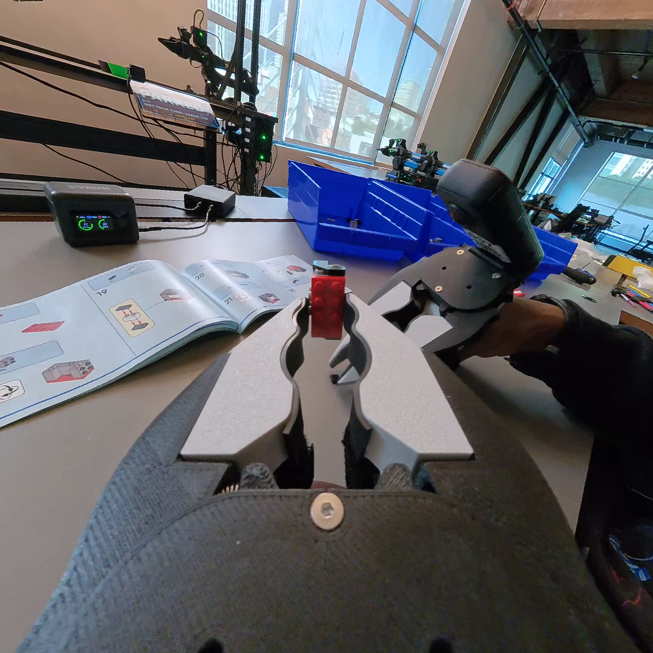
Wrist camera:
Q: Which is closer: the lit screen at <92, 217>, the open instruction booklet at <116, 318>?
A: the open instruction booklet
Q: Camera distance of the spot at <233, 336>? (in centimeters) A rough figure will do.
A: 27 cm
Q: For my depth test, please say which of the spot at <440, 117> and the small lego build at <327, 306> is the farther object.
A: the spot at <440, 117>
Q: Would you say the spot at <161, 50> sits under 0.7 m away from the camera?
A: nope
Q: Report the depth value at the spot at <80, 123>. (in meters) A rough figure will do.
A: 1.71 m
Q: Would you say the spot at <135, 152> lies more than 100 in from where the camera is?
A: nope
